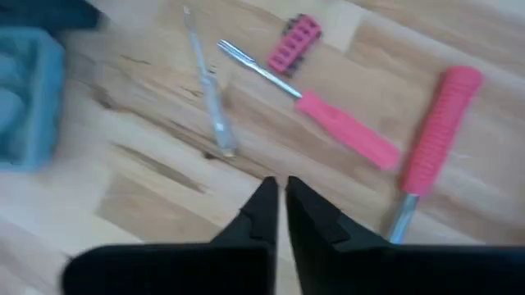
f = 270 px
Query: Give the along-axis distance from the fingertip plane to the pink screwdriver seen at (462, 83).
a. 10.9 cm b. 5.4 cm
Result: a
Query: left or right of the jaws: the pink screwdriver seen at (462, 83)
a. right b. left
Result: a
